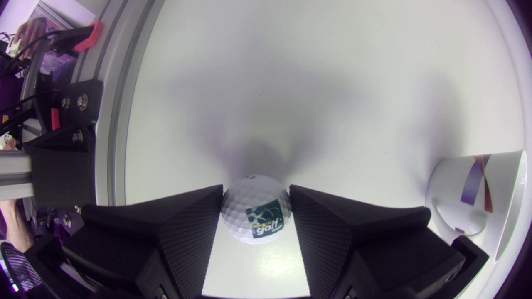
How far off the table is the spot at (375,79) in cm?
About 0.0 centimeters

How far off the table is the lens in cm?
About 13.4 centimeters

